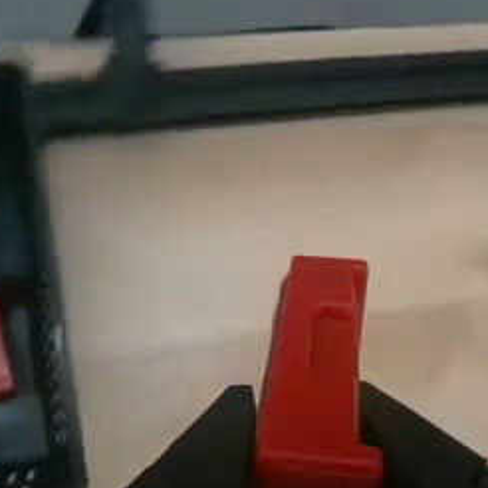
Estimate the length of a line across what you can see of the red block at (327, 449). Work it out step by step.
True size ≈ 1.6 cm
Edge pixels: (256, 445), (383, 453)
Apparent size = √((383 - 256)² + (453 - 445)²) = 127 px
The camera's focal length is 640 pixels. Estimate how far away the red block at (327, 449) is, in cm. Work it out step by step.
Depth = focal length × true size / apparent size = 640 × 1.6 / 127 = 8.1 cm
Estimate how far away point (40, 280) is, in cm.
21.7
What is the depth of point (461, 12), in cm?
126.7
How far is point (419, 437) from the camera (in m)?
0.08
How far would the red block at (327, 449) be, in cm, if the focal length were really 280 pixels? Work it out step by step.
Depth = focal length × true size / apparent size = 280 × 1.6 / 127 = 3.5 cm
